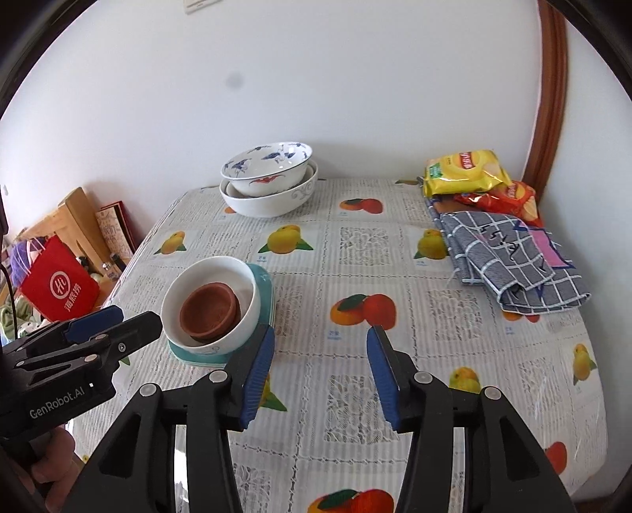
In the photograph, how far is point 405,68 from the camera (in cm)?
35.0

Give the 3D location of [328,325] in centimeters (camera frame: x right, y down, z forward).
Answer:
(0.9, 6.8, 29.2)

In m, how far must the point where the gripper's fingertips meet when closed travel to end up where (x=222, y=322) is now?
0.137

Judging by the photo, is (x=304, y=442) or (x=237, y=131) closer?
(x=304, y=442)

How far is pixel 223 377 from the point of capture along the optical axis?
73 millimetres

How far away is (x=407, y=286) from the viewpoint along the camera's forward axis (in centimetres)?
31.9

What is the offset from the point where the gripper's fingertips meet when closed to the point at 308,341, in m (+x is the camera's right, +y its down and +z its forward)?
(-0.016, 0.049, 0.149)

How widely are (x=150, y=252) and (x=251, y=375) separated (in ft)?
1.568

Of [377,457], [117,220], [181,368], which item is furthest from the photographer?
[117,220]

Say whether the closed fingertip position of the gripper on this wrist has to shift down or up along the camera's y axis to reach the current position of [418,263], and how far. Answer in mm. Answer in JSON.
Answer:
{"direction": "up", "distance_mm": 46}

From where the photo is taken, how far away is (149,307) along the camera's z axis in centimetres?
32.3

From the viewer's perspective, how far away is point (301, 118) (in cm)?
45.6

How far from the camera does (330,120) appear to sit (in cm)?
45.4

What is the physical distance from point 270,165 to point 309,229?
20.6cm

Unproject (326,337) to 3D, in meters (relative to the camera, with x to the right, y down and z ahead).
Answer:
(0.007, 0.081, 0.281)

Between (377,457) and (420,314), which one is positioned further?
(420,314)

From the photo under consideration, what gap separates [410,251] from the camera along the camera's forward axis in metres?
0.365

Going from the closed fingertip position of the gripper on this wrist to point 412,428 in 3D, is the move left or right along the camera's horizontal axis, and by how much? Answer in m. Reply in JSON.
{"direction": "right", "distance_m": 0.027}

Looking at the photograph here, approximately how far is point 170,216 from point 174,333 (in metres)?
0.398

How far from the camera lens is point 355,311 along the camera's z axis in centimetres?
30.2

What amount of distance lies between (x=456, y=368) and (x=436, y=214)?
28.9 cm

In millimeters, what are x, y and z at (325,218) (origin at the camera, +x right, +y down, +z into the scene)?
(8, -91, 427)

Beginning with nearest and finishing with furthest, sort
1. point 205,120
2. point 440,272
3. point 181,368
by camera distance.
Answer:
point 181,368 < point 440,272 < point 205,120

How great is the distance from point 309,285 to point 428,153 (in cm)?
42.3

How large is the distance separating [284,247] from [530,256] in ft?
1.374

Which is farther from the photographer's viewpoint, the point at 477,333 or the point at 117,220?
the point at 117,220

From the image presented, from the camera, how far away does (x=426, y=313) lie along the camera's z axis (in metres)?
0.288
